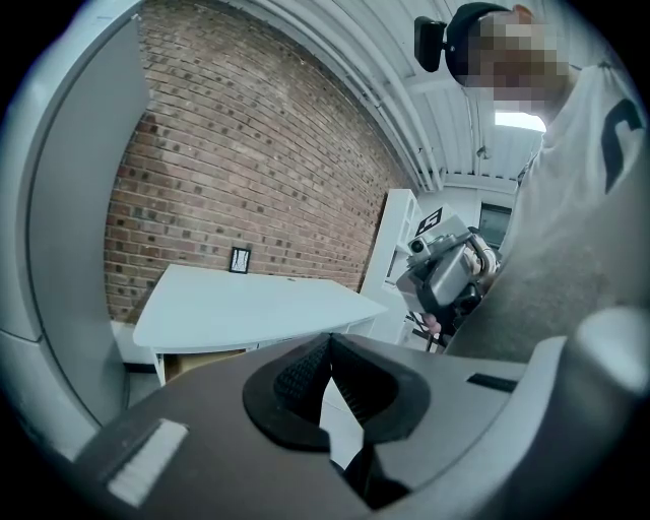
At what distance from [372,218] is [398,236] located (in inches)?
14.32

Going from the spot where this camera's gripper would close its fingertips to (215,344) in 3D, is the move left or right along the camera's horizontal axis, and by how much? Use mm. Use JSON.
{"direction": "left", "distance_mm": 293}

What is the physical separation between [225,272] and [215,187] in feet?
1.598

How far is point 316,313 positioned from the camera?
2.255 feet

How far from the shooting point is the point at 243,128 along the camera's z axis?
66.5cm

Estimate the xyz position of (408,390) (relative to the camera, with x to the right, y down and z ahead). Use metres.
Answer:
(0.029, 0.047, 0.040)

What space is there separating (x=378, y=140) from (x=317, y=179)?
1.065m

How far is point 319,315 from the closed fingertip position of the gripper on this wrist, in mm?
608

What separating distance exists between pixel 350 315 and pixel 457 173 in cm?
317.5

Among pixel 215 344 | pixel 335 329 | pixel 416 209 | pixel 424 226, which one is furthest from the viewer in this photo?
pixel 416 209

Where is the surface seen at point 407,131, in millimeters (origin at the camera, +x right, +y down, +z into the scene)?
(914, -1440, 1333)

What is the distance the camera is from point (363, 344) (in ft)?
0.302

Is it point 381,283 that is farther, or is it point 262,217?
point 381,283

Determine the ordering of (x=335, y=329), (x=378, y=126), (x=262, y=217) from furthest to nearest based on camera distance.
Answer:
1. (x=378, y=126)
2. (x=262, y=217)
3. (x=335, y=329)

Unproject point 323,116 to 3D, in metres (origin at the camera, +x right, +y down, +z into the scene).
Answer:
(-0.031, -1.127, 0.964)

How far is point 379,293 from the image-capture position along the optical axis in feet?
5.388

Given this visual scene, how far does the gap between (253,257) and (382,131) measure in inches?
77.91

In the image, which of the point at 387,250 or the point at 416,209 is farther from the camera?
the point at 416,209

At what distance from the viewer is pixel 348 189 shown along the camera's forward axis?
1.355 m

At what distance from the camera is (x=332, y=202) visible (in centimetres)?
126.8

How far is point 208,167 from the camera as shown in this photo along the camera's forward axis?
62.5 cm

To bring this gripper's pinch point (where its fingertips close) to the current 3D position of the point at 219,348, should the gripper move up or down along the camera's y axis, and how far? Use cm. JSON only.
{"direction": "down", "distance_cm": 19.4}

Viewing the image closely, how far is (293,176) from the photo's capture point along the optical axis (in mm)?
968

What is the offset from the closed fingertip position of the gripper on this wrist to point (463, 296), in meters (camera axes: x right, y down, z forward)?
(0.170, -0.003, 0.049)

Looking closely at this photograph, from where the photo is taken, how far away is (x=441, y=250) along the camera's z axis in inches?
7.26

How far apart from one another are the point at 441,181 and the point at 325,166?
90.50 inches

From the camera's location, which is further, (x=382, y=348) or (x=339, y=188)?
(x=339, y=188)
